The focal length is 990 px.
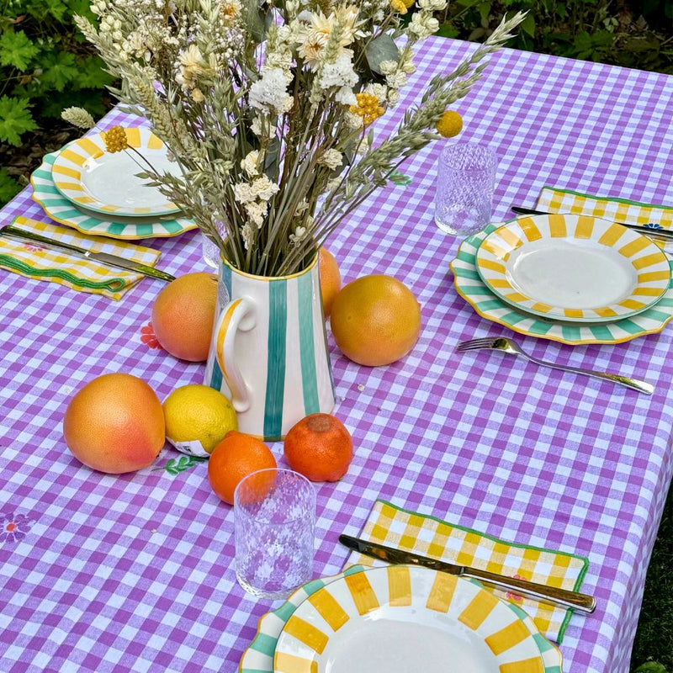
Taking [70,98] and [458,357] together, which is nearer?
[458,357]

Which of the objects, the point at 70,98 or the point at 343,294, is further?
the point at 70,98

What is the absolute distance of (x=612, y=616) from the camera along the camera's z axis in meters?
1.08

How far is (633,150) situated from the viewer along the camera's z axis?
1936 mm

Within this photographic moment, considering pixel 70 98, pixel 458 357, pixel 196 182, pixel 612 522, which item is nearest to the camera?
pixel 196 182

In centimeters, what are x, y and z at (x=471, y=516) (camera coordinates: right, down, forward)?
(16, 22, 121)

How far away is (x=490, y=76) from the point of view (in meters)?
2.17

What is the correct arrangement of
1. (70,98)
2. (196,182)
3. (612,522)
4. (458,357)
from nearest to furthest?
(196,182) < (612,522) < (458,357) < (70,98)

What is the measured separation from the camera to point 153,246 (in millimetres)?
1651

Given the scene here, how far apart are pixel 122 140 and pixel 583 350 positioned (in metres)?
0.75

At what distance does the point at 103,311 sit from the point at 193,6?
0.63m

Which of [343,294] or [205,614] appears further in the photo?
[343,294]

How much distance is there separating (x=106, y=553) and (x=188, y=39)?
23.1 inches

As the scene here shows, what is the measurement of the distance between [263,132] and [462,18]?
3.39 m

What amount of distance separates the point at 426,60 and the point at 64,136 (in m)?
1.89

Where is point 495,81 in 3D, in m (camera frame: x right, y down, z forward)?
(0.35, -0.55, 2.14)

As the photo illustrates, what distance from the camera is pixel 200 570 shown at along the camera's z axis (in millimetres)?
1132

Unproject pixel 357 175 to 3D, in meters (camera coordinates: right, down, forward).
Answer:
(0.02, -0.17, 1.06)

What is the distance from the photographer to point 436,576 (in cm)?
106

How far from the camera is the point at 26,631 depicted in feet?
3.48

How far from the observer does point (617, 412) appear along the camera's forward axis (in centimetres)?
137

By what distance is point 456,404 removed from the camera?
1.38 meters

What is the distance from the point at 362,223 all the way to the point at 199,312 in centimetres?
46
